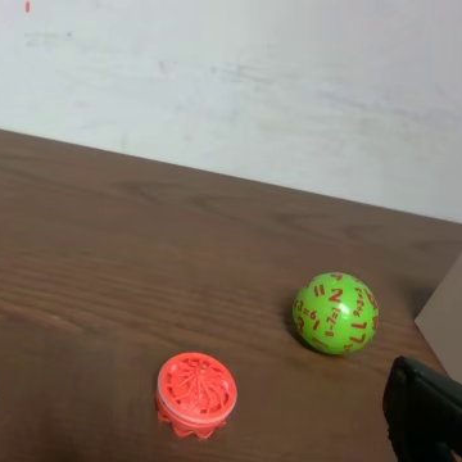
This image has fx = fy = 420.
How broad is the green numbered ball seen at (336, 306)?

Approximately 0.061 m

